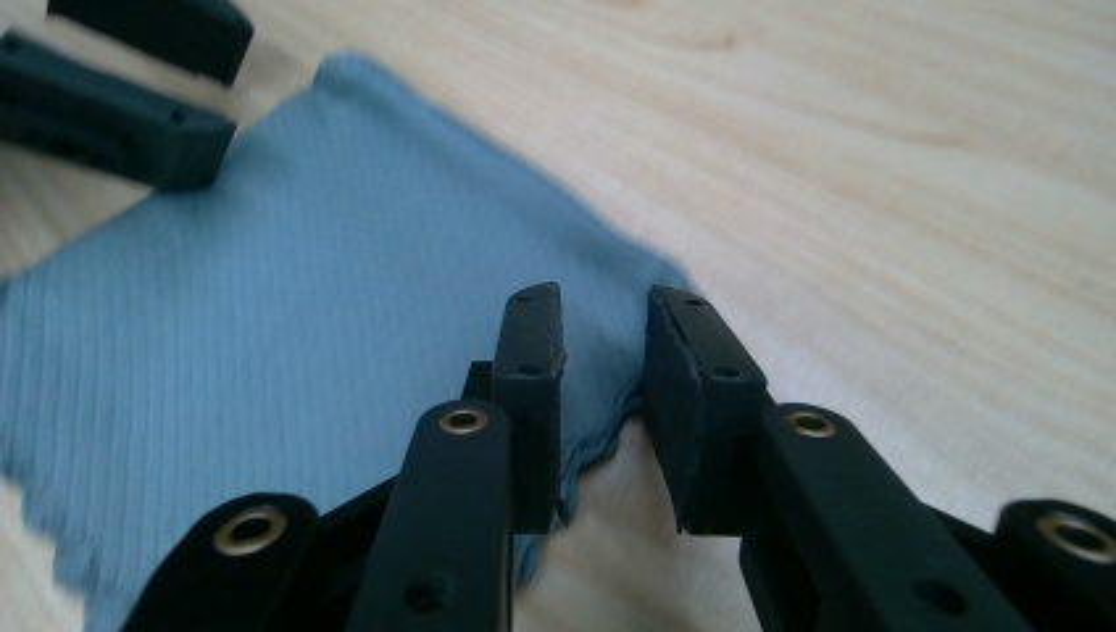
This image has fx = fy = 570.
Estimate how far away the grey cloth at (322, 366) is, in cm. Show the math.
Physical size ≈ 12.4 cm
Edges: (58, 549), (568, 198)
Apparent size = √((568 − 58)² + (549 − 198)²) = 619 px
Depth = focal length × physical size ÷ apparent size = 570 × 12.4 ÷ 619 = 11.4 cm
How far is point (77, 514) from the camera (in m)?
0.110
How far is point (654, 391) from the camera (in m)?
0.092
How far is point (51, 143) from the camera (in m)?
0.120
